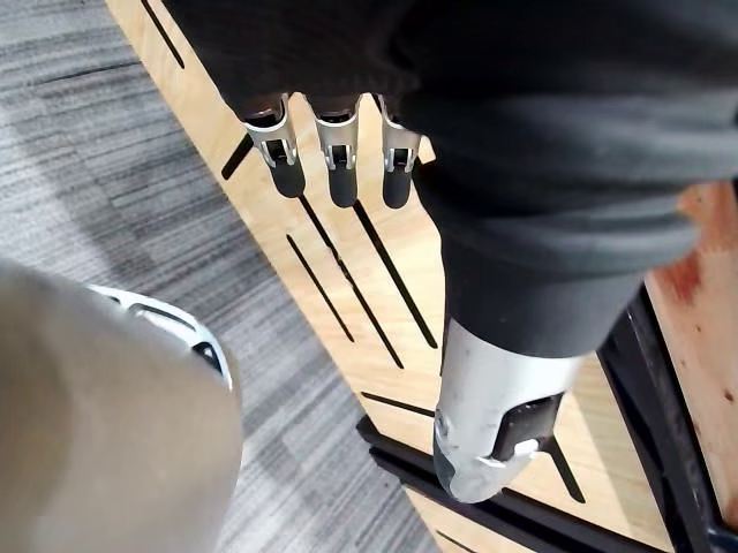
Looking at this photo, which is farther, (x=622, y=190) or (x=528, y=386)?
(x=528, y=386)

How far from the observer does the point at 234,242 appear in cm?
76.7

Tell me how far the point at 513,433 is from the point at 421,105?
8.5 centimetres

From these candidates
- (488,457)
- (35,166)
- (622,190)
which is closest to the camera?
(622,190)

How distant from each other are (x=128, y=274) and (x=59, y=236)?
0.118 meters

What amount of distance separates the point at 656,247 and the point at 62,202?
0.831m

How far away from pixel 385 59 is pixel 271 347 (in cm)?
78.4

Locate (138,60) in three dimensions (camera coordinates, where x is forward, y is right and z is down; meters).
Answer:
(0.704, -0.481, -0.455)

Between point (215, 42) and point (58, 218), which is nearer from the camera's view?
point (215, 42)

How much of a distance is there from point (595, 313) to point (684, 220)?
2.2 centimetres

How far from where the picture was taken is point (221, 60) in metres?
0.081

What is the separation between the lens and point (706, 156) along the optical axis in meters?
0.051

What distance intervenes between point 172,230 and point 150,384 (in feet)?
2.238

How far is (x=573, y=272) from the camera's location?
0.064m

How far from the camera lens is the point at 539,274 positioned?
6.7 centimetres

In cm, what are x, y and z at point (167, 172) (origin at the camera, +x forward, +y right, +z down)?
(71.2, -42.6, -23.2)

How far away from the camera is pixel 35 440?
91 mm

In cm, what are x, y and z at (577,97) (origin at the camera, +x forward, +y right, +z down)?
(4.7, 2.7, -2.5)

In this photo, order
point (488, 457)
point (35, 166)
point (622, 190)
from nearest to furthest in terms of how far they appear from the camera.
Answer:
point (622, 190) < point (488, 457) < point (35, 166)

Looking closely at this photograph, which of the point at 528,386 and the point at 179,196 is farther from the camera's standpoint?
the point at 179,196

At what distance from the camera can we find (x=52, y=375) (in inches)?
3.87

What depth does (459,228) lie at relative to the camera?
6.9 centimetres

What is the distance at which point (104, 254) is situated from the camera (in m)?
0.641
